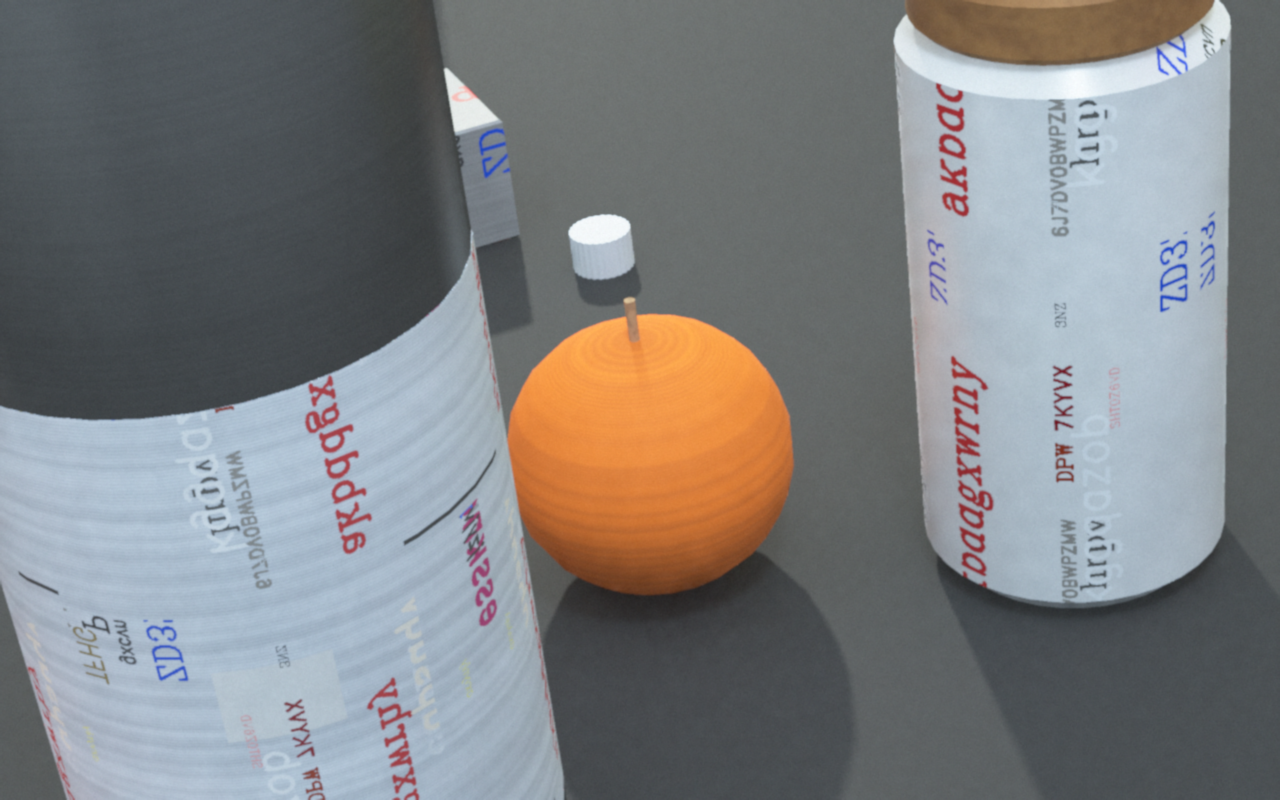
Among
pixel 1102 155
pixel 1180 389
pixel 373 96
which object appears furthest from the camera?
pixel 1180 389

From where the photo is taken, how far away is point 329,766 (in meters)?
0.394

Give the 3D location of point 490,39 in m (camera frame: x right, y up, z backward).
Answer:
(-0.053, 0.128, -0.869)

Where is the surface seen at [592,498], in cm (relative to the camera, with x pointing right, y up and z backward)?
(-1.0, -2.2, -53.8)

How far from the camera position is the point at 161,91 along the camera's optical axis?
33.3 cm

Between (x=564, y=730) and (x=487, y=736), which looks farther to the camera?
(x=564, y=730)

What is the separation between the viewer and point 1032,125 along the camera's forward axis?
48.2cm

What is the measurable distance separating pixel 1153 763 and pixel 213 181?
0.829 ft

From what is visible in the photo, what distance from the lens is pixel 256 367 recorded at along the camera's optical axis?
1.171 ft

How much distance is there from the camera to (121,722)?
393 millimetres

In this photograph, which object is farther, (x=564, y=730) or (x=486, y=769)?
(x=564, y=730)

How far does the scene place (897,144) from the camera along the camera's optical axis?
29.92 inches

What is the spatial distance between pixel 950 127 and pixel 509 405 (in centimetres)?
19.5

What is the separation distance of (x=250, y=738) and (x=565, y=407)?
0.168m

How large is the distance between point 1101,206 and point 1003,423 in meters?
0.056

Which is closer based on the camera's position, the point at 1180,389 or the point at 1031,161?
the point at 1031,161

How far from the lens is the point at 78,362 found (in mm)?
354

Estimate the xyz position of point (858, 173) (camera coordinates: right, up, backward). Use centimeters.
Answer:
(6.7, 6.9, -74.6)

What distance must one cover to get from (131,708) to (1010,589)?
0.225m

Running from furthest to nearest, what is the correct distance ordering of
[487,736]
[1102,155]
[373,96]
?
[1102,155] → [487,736] → [373,96]

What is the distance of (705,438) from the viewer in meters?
0.536

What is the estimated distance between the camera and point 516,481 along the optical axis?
0.554 m
